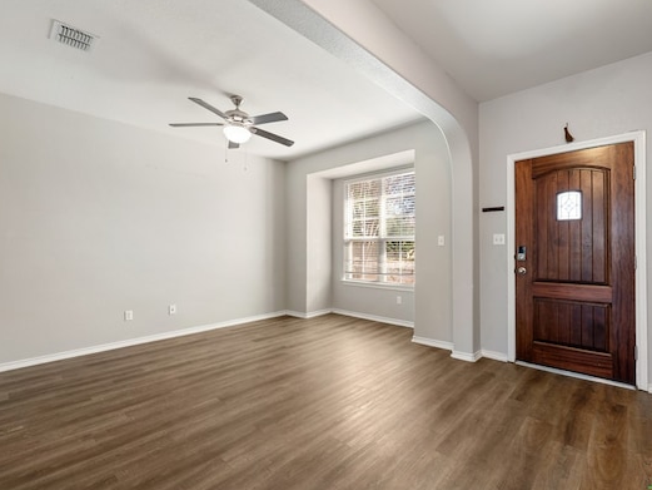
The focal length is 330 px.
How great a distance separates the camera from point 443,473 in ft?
5.85

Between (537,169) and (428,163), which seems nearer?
(537,169)

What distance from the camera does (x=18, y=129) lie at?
3.78 meters

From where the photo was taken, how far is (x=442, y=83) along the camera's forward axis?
2.96 metres

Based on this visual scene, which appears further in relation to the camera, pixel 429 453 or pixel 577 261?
pixel 577 261

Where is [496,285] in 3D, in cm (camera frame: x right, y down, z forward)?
(183, 43, 340)

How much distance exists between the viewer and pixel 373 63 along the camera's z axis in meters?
2.30

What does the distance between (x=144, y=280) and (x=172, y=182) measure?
1.36 metres

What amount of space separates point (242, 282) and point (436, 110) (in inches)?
155

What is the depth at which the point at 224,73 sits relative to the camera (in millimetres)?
3076

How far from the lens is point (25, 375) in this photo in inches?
138

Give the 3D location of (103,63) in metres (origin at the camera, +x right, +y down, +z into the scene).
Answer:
(-1.86, -1.54, 3.01)

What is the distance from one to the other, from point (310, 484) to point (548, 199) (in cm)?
309

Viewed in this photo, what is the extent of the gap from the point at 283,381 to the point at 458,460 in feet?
5.52

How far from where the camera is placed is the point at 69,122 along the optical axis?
4054mm

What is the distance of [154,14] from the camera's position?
93.4 inches

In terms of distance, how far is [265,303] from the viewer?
5.89 m

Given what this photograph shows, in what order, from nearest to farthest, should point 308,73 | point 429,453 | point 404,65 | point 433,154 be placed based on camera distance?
point 429,453 < point 404,65 < point 308,73 < point 433,154

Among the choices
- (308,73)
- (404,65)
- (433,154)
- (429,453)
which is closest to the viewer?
(429,453)

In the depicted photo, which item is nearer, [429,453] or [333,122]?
[429,453]

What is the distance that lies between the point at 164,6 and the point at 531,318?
396 cm

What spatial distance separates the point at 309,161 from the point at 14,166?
11.7ft

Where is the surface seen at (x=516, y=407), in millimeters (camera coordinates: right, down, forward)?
(1447, 1231, 2391)
